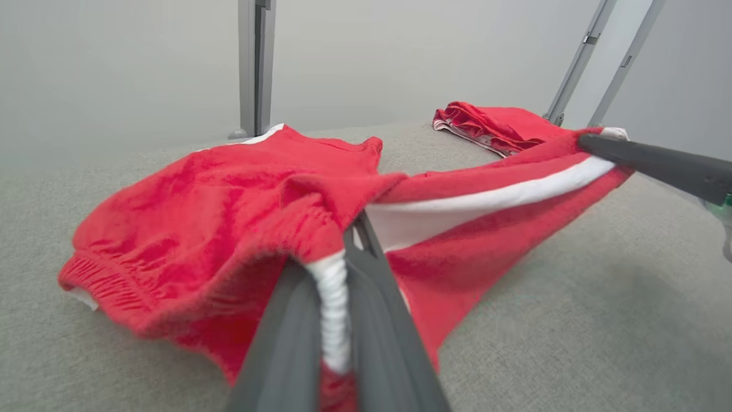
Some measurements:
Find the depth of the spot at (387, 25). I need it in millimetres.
713 mm.
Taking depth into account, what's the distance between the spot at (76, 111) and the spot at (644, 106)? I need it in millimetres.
1708 mm.
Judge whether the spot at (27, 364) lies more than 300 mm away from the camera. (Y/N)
N.
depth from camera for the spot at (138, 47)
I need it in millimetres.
496 mm.
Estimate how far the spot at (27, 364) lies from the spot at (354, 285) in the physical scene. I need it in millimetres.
191 mm.
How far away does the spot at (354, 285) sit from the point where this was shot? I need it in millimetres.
72 mm.
